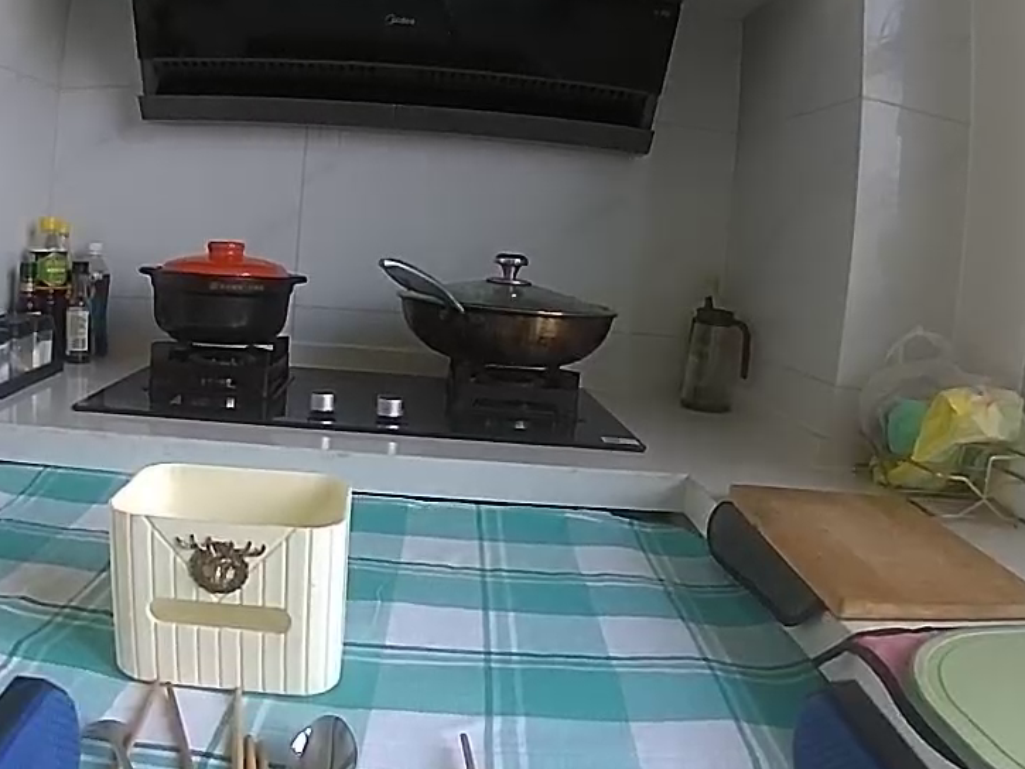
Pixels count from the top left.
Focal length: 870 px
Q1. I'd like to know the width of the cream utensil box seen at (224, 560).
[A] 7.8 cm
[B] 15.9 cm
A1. B

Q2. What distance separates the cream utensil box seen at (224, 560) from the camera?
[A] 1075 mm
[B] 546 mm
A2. B

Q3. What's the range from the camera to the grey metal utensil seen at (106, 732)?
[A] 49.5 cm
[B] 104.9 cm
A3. A

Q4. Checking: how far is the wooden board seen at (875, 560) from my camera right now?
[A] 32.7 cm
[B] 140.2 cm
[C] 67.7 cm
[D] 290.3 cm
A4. C

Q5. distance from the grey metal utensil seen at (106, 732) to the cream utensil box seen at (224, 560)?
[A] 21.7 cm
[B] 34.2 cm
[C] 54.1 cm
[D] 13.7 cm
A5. D

